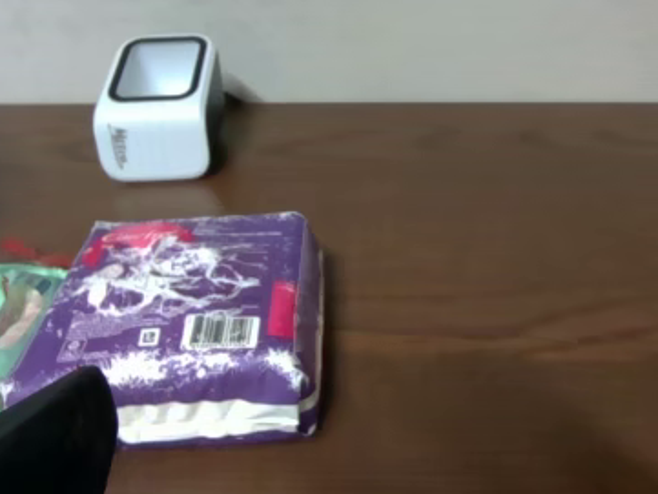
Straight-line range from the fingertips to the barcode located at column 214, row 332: 18 cm.
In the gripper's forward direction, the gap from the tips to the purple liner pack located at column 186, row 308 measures 15 cm.
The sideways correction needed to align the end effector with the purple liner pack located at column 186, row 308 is 10 cm left.
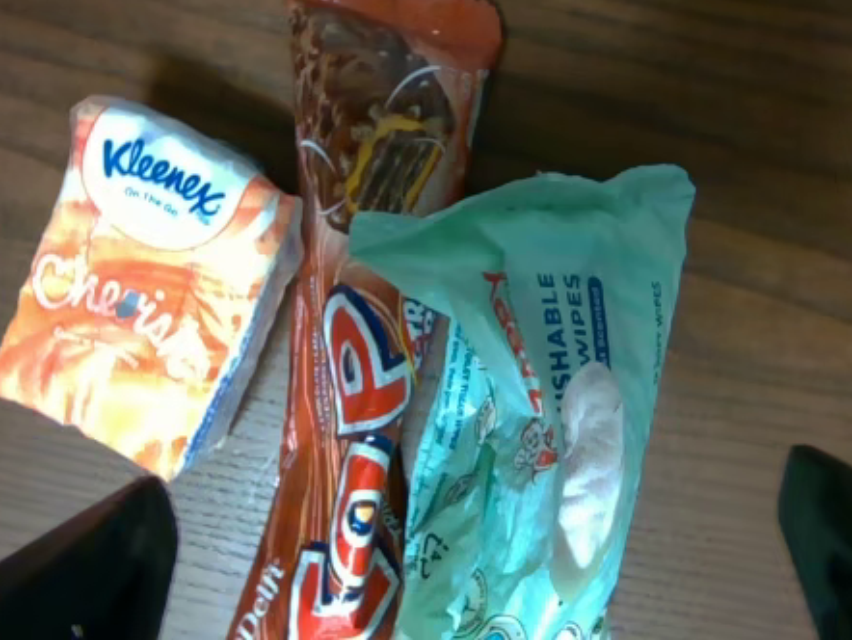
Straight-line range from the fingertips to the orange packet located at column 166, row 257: 8 cm.
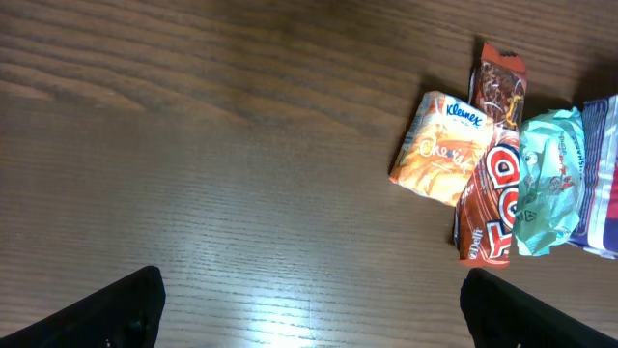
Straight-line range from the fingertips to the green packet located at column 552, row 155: 24 cm.
